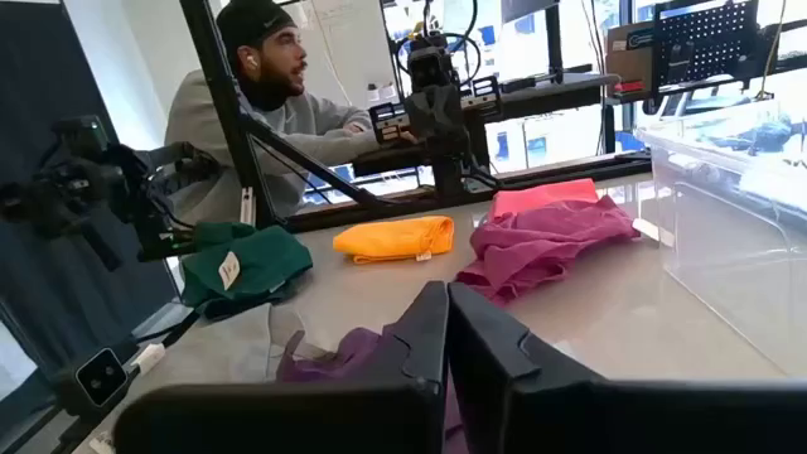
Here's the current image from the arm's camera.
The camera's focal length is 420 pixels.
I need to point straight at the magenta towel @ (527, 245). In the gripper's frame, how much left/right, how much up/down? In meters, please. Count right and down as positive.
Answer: (0.111, 0.113)
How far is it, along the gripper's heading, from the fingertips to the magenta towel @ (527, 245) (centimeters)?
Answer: 31.0
